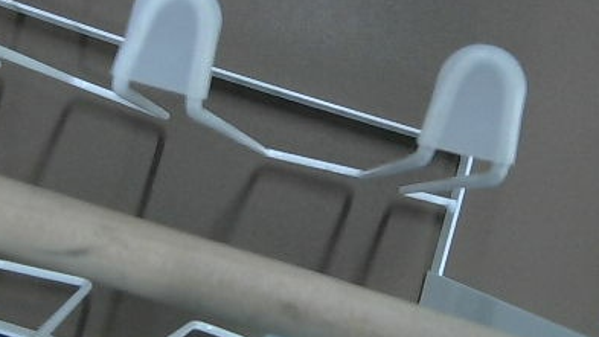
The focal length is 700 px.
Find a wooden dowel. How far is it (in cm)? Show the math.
Location: (243, 290)
Endpoints: (193, 311), (215, 243)
Size in pixels = sqrt((215 - 193)^2 + (311 - 243)^2) = 71 px
True size: about 1.3 cm
Depth = focal length * true size / size in pixels = 700 * 1.3 / 71 = 12.8 cm
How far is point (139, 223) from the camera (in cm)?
13.6
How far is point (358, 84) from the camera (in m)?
0.311
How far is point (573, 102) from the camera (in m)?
0.316
